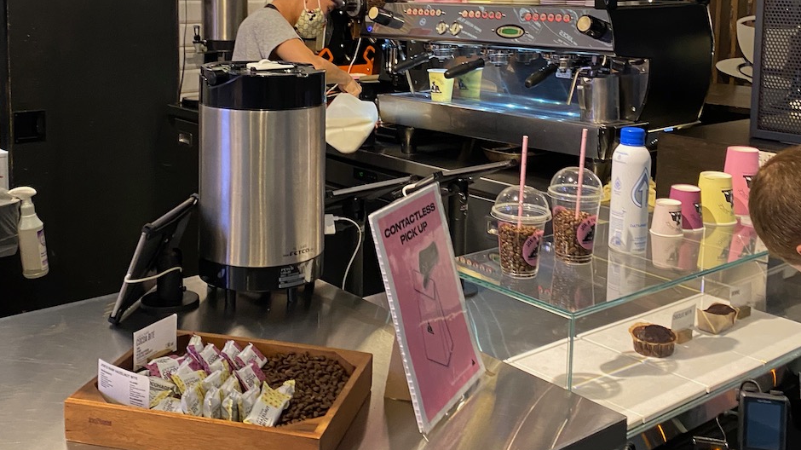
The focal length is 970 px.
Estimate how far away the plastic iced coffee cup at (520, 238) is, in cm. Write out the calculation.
Opposite edges: (528, 186), (506, 274)
True span ≈ 16.4 cm
Span in the image = √((528 - 506)² + (274 - 186)²) = 91 px
Distance from the camera = focal length · true span / span in the image = 970 · 16.4 / 91 = 174.8 cm
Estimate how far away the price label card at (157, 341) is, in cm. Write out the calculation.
Opposite edges: (176, 315), (133, 368)
True span ≈ 10.3 cm
Span in the image = √((176 - 133)² + (368 - 315)²) = 68 px
Distance from the camera = focal length · true span / span in the image = 970 · 10.3 / 68 = 146.9 cm
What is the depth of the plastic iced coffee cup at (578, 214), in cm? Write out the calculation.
Opposite edges: (575, 167), (575, 263)
True span ≈ 18.4 cm
Span in the image = 263 - 167 = 96 px
Distance from the camera = focal length · true span / span in the image = 970 · 18.4 / 96 = 185.9 cm
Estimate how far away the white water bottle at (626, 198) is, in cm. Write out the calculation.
Opposite edges: (633, 126), (626, 253)
True span ≈ 25.6 cm
Span in the image = √((633 - 626)² + (253 - 126)²) = 127 px
Distance from the camera = focal length · true span / span in the image = 970 · 25.6 / 127 = 195.5 cm
